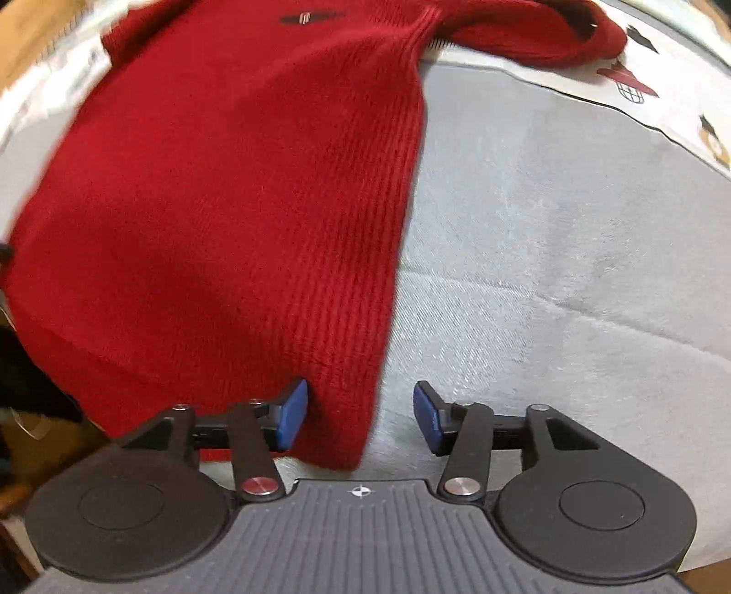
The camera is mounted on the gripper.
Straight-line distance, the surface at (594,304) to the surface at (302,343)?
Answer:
0.176 m
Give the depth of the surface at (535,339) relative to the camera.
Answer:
0.177 m
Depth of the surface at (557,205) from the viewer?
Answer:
0.195 m
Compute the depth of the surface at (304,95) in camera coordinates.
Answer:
0.232 m
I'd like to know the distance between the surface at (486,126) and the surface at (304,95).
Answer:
0.143 m
